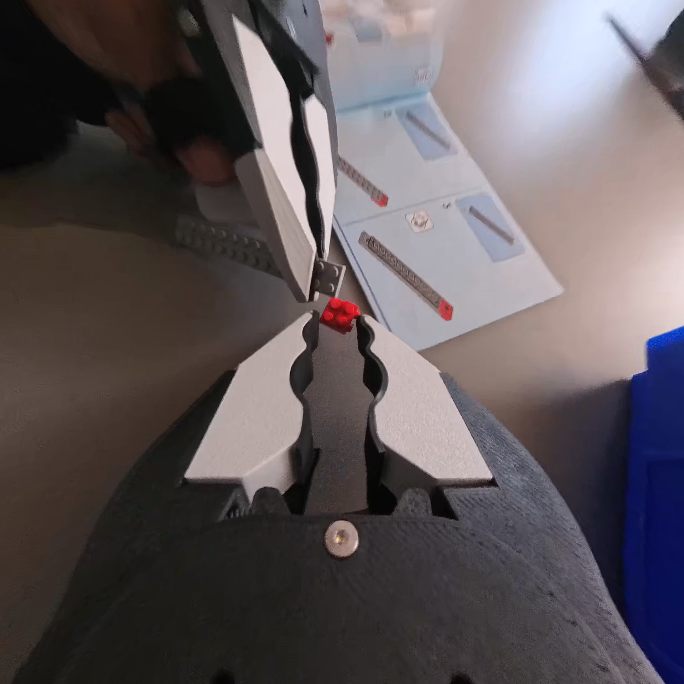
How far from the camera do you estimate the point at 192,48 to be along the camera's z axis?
0.10m

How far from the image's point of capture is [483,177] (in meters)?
0.22

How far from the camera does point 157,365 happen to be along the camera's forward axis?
0.15m

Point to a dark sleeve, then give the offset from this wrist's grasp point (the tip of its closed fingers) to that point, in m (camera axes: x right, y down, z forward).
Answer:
(92, 92), offset (-0.132, -0.119, 0.001)

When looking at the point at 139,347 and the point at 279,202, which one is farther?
the point at 139,347

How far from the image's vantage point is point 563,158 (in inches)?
9.20

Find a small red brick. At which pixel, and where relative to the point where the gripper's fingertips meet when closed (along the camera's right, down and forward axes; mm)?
[340, 317], offset (0, 2, -4)

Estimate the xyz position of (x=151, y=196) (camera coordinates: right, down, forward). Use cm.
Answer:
(-12.5, -9.5, 18.8)

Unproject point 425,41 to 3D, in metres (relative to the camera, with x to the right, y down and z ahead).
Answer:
(0.060, -0.216, 0.206)

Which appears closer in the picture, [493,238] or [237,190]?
[237,190]

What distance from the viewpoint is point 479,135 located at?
0.763ft

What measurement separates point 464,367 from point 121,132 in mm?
227

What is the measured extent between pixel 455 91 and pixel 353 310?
0.24m

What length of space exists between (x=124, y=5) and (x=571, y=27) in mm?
417

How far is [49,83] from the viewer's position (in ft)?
0.50

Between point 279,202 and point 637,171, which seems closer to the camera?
point 279,202

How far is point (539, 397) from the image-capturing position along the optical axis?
0.17m

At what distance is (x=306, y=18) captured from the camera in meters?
0.13

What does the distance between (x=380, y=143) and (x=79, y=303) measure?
0.23 metres
